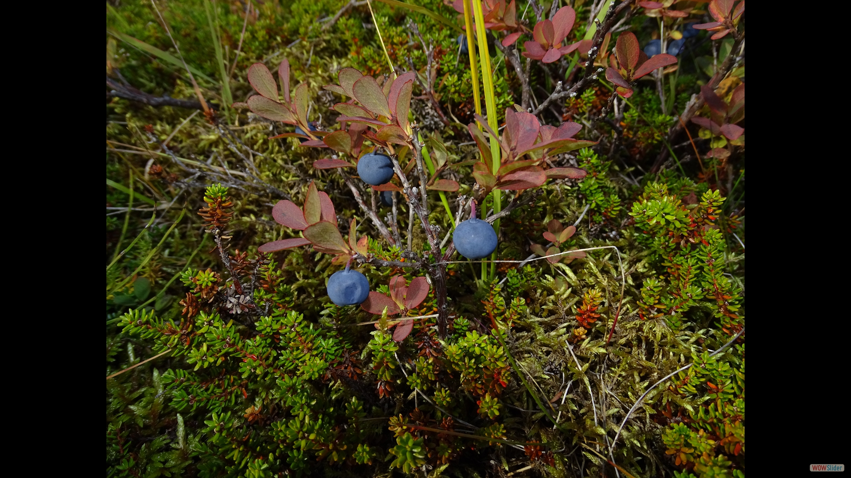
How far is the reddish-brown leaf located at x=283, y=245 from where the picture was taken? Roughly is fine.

About 11 cm.

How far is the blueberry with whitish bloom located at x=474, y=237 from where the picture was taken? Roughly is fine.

About 11 cm.

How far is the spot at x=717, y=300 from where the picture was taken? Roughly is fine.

About 14 cm.

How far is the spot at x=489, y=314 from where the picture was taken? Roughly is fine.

About 14 cm.

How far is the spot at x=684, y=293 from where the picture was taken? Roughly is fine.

About 14 cm.

